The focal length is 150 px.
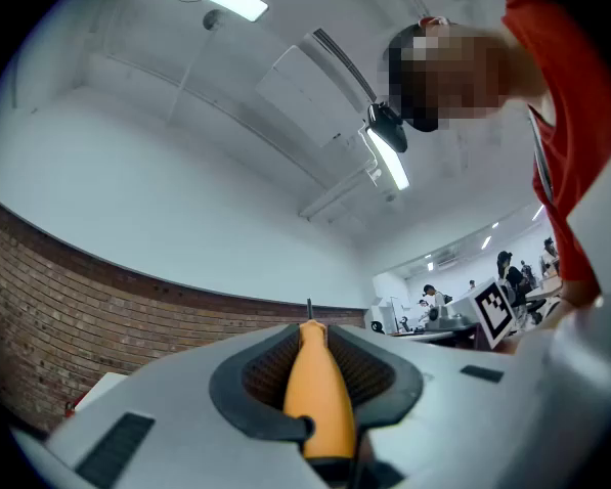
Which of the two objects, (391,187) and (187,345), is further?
(391,187)

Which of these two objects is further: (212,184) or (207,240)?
(212,184)

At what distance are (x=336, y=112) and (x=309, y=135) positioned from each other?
0.356 metres

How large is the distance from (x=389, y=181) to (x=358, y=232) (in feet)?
5.312

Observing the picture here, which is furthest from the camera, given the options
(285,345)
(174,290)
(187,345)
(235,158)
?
(235,158)

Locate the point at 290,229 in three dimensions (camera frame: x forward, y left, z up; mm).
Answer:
(2184, 218, 211)

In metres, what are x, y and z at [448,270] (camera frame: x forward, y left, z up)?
(3.974, -4.778, -0.836)

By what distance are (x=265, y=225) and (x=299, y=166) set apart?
100.7 centimetres

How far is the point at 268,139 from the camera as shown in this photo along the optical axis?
1.746 metres

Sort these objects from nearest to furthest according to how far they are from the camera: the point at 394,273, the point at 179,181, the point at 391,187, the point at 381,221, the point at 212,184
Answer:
the point at 179,181 < the point at 212,184 < the point at 391,187 < the point at 381,221 < the point at 394,273

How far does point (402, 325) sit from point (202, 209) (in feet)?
16.438

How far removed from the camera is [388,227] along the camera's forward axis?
10.831 ft

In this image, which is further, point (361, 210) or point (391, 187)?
point (361, 210)

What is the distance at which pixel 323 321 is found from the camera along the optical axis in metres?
2.079

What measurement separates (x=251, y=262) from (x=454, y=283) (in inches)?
233.80

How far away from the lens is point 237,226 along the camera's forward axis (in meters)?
1.555

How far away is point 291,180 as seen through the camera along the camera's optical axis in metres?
2.372

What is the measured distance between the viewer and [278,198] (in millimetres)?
2279

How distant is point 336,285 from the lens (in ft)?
8.072

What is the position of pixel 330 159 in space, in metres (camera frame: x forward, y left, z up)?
(2.259, -0.377, 1.354)

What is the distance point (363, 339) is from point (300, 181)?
2561 mm

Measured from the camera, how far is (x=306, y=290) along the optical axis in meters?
1.923

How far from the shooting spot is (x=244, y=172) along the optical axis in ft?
6.372
